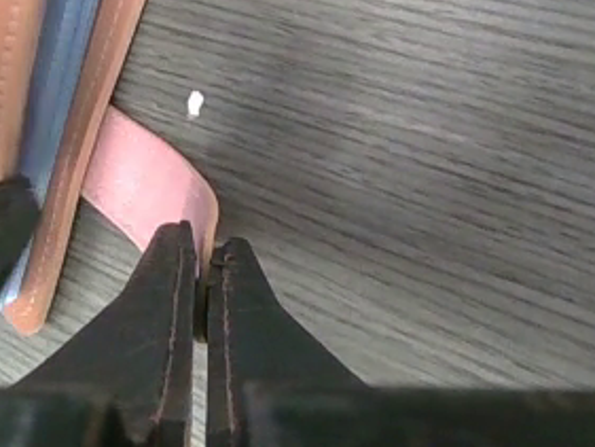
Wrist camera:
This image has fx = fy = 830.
camera-nearest of the point at 214,117 and the point at 269,363: point at 269,363
depth gap the point at 32,115 vs the point at 502,64 (centimetres): 3
the point at 183,1 range from camera (centimetres): 15
the point at 403,378 z-depth (centimetres): 15
dist the point at 183,1 to the point at 502,64 (centimetres): 6
measured depth of the point at 181,85 (centimetres): 16
